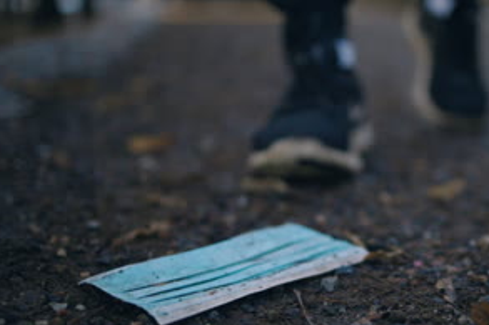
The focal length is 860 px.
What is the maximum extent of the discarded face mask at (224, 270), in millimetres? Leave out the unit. 193
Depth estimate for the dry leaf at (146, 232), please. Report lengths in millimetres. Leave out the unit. 646
